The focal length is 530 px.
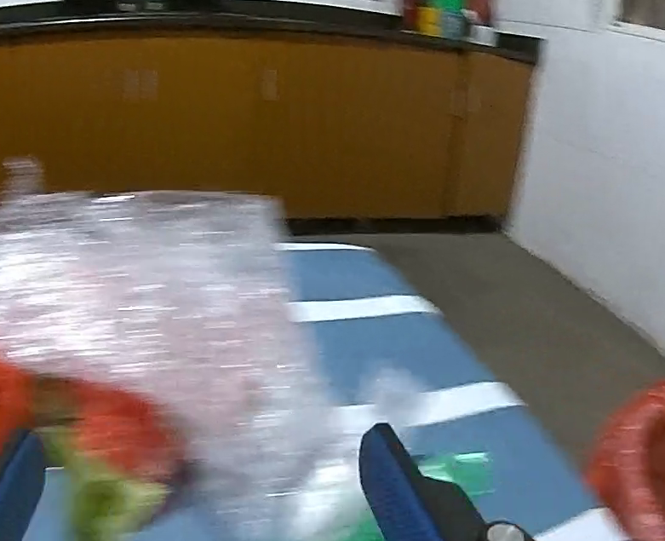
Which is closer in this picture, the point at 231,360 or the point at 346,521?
the point at 346,521

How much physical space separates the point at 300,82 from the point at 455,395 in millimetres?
1484

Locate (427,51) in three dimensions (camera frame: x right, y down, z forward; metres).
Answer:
(0.377, -0.780, 1.759)

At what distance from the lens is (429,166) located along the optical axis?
1.96 metres

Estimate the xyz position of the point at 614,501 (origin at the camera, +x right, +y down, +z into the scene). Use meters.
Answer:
(0.193, 0.140, 0.281)

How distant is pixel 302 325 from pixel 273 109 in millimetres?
1378

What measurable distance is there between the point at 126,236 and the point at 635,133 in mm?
1819

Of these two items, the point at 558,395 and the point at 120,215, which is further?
the point at 558,395

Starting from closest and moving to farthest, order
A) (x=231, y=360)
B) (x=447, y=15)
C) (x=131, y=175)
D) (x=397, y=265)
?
(x=231, y=360) < (x=131, y=175) < (x=397, y=265) < (x=447, y=15)

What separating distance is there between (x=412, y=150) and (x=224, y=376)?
1.77 metres

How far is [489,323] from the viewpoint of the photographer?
1.52 metres

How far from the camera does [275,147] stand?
1.71 meters

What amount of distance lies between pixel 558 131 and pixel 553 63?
0.28 metres

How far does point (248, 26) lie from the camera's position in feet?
4.95

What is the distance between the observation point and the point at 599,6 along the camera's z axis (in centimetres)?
161.4

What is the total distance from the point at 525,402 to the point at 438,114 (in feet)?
3.67

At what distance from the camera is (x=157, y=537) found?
209 millimetres

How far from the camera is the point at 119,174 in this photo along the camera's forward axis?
1543mm

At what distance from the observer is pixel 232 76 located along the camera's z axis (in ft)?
5.09

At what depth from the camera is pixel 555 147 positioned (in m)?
1.93

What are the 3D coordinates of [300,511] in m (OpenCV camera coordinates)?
(-0.011, 0.111, 0.224)

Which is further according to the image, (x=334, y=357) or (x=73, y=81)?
(x=73, y=81)

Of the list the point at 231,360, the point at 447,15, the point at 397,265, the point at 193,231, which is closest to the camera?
the point at 231,360
